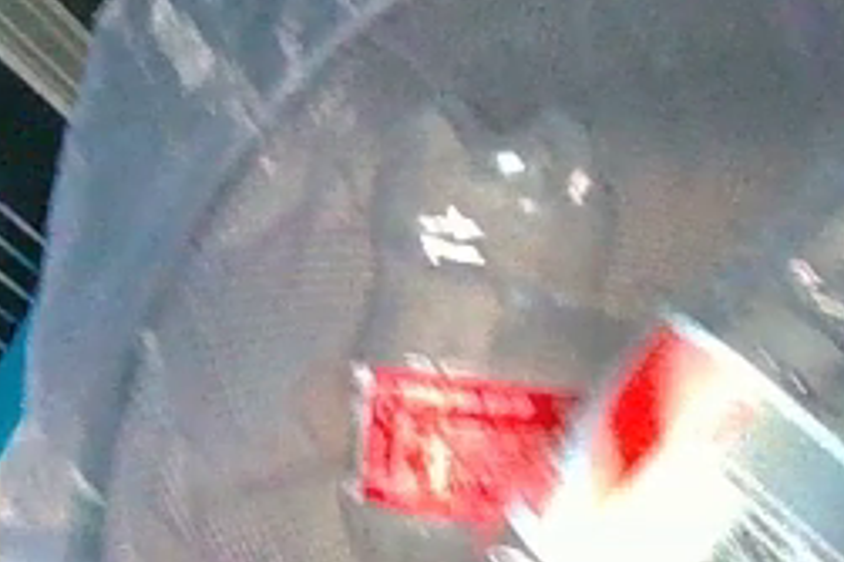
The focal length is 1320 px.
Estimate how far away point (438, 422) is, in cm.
31.0
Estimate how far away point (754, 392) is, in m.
0.224
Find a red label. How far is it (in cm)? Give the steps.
Position in the image: (455, 449)
Edge pixels: (451, 518), (470, 378)
Span in the image = √((470 − 451)² + (518 − 378)²) = 141 px
Real span ≈ 3.3 cm
Depth = focal length × real span / span in the image = 1320 × 3.3 / 141 = 30.9 cm
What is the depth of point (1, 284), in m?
0.862
